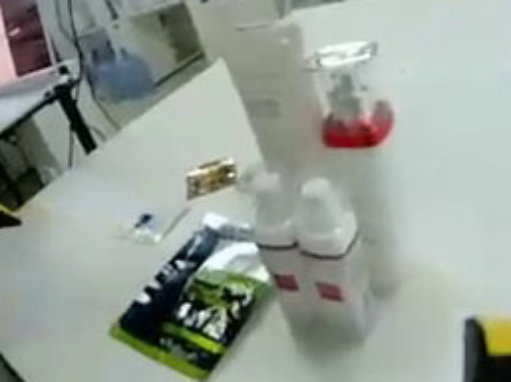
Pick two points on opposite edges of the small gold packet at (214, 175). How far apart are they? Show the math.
True span ≈ 6.3 cm
Endpoints: (187, 184), (236, 168)
Apparent span = √((236 − 187)² + (184 − 168)²) = 52 px
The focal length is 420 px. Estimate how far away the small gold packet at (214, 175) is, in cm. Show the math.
Depth = focal length × true span ÷ apparent span = 420 × 6.3 ÷ 52 = 50.9 cm
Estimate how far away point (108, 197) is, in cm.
54.9
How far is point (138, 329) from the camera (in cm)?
31.1
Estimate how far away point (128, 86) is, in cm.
368.5
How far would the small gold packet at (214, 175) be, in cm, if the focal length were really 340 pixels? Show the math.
Depth = focal length × true span ÷ apparent span = 340 × 6.3 ÷ 52 = 41.2 cm
